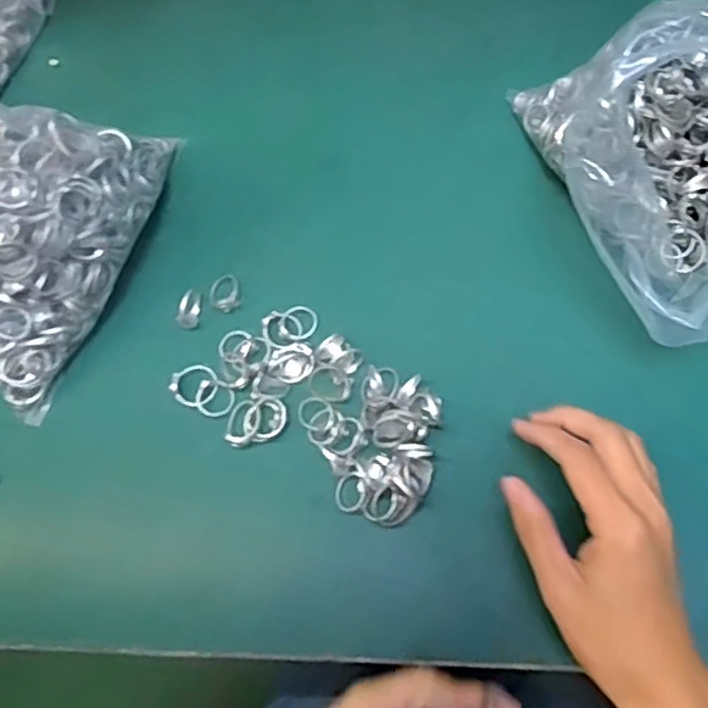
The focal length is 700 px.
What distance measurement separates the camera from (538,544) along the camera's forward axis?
33.9cm

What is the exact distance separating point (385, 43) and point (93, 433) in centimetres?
36.3

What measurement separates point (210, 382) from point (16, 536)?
0.137 m

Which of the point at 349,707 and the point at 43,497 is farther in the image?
the point at 43,497

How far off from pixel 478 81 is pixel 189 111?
23.0 centimetres

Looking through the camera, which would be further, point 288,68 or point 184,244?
point 288,68

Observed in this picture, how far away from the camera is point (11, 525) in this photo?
0.454 meters

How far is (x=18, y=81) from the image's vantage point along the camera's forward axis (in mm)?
578

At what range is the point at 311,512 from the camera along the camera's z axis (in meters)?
0.426

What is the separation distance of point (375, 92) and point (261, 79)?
9.5cm

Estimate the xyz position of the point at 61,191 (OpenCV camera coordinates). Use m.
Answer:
(-0.167, -0.096, 0.415)

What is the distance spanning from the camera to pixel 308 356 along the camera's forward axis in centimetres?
44.5

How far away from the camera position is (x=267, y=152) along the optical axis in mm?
533

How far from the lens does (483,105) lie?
51.8cm

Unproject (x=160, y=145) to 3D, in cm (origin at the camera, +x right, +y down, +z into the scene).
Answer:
(-14.1, -15.5, 51.4)

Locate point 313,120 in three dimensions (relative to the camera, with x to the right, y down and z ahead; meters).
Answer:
(-0.032, -0.187, 0.542)

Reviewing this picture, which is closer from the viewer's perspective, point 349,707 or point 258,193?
point 349,707

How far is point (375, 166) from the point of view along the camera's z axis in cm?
53.1

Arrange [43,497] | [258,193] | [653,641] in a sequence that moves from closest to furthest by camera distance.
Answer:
[653,641], [43,497], [258,193]

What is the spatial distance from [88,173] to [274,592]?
267 millimetres

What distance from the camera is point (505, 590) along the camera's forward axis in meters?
0.403

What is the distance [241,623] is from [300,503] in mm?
66

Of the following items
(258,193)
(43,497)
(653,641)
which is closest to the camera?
(653,641)
